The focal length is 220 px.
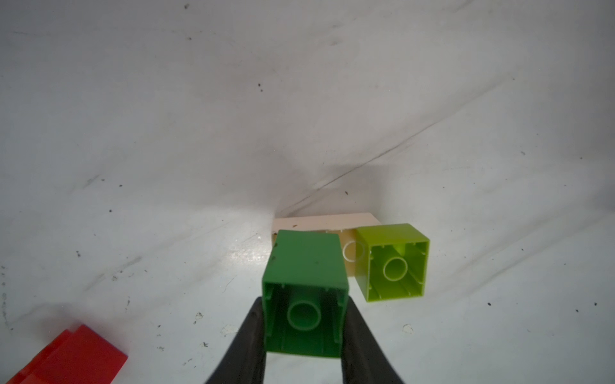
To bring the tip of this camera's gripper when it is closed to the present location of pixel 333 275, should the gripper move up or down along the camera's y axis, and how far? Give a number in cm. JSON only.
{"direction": "up", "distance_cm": 1.9}

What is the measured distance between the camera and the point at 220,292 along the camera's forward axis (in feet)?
0.491

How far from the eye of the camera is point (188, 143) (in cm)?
12.5

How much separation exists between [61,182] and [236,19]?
0.433ft

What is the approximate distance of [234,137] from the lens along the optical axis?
12.7cm

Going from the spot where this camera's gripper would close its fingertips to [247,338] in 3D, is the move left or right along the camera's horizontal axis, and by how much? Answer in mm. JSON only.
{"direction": "left", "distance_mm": 19}

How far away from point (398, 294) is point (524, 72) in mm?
148

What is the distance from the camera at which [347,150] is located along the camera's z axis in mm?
134

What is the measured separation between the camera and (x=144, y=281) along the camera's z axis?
0.143m

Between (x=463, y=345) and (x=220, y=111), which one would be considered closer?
(x=220, y=111)

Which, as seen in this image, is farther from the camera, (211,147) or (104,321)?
(104,321)

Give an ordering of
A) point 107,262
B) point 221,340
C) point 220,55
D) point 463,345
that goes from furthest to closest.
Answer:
point 463,345, point 221,340, point 107,262, point 220,55

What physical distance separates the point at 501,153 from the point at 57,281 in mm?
300

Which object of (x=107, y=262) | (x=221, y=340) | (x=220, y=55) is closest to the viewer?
(x=220, y=55)

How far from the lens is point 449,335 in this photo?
177 mm

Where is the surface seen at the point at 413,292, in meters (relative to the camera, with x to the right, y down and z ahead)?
(0.058, 0.052, 0.115)

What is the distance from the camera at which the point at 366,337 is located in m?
0.070

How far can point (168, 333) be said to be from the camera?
15.4cm

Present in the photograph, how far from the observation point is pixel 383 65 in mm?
124

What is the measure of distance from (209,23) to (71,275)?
0.552 feet

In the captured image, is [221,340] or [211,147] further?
[221,340]

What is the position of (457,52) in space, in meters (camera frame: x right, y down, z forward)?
(0.090, -0.074, 0.126)

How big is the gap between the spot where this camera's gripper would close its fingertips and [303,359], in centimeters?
10.8

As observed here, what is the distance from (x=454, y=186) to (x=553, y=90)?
8.1 centimetres

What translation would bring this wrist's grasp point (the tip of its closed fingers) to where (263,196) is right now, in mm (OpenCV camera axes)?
(-26, -45, 41)

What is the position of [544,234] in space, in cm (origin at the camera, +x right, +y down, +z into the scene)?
(18.1, 3.3, 16.2)

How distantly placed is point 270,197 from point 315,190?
2.9cm
